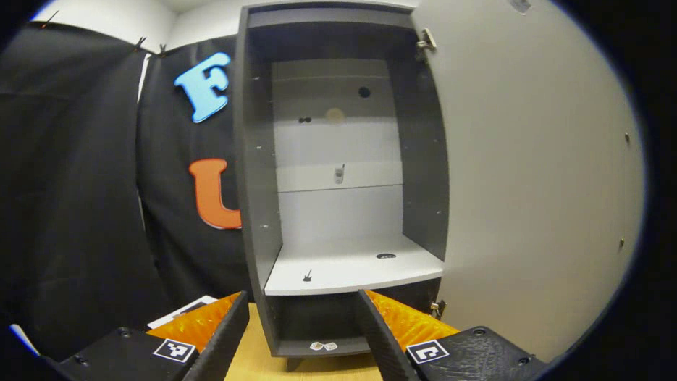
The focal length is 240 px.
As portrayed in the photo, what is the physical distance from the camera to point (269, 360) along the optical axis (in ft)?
1.439

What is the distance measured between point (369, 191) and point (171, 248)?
807mm

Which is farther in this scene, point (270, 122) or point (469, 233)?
point (270, 122)

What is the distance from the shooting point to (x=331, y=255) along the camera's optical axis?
0.511 meters

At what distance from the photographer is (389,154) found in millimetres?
628

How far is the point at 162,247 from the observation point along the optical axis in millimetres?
728

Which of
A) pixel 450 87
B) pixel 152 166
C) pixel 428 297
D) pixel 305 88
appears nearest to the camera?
pixel 450 87

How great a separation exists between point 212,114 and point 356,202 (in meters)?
0.654

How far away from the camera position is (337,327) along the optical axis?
46.6 centimetres

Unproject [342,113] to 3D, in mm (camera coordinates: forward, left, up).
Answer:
(611, -16, 242)

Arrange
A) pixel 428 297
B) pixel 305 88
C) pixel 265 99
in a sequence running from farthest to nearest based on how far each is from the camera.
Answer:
pixel 305 88 → pixel 265 99 → pixel 428 297

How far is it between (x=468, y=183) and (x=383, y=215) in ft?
1.116

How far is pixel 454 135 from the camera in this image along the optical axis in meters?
0.338

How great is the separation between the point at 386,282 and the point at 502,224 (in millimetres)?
222

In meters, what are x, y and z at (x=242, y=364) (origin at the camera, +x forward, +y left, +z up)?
(0.403, 0.230, -0.522)

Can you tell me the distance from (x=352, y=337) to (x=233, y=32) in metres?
1.308

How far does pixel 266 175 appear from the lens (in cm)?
46.4

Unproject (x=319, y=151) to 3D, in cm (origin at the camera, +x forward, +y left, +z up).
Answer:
(60.8, 4.9, 11.7)

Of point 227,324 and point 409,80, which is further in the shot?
point 409,80

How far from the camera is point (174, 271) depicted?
74.0cm

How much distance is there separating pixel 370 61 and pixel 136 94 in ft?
3.007

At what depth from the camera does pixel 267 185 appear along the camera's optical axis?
0.467 m

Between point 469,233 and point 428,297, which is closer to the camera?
point 469,233
